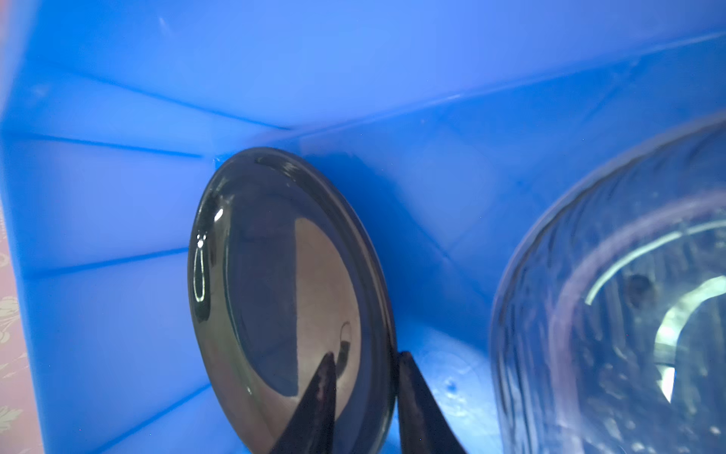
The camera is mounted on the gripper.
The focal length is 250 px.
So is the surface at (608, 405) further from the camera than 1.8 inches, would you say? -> Yep
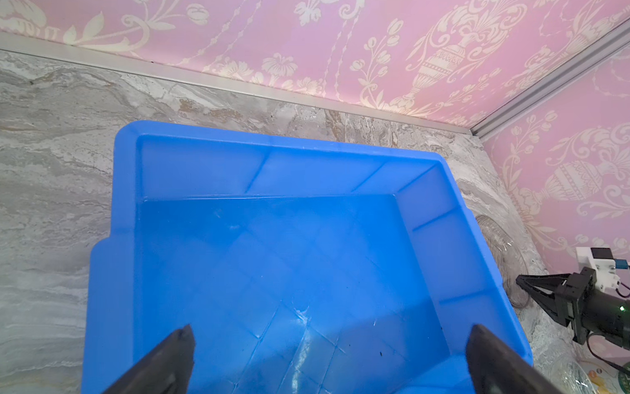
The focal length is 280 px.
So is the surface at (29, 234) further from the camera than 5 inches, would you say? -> Yep
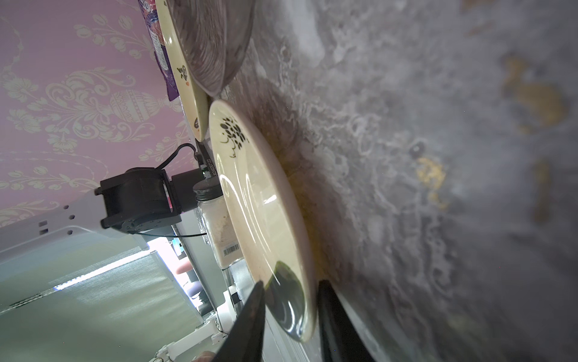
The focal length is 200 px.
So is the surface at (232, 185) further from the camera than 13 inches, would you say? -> Nope
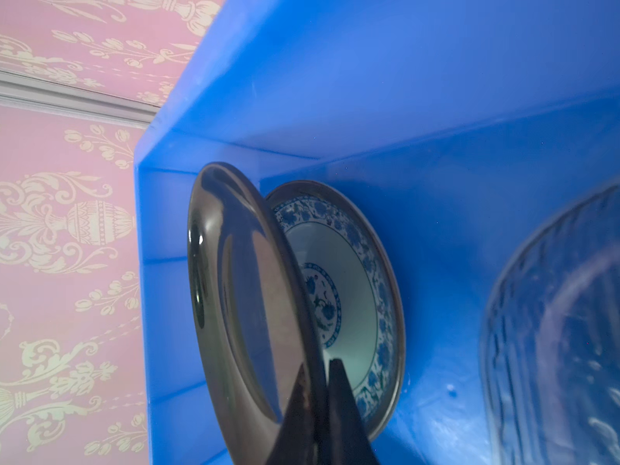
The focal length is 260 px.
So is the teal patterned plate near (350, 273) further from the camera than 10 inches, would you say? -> Nope
